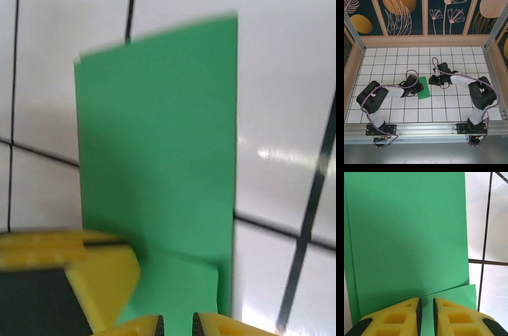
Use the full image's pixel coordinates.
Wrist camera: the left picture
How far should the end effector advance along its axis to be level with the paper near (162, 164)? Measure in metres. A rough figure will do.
Approximately 0.08 metres
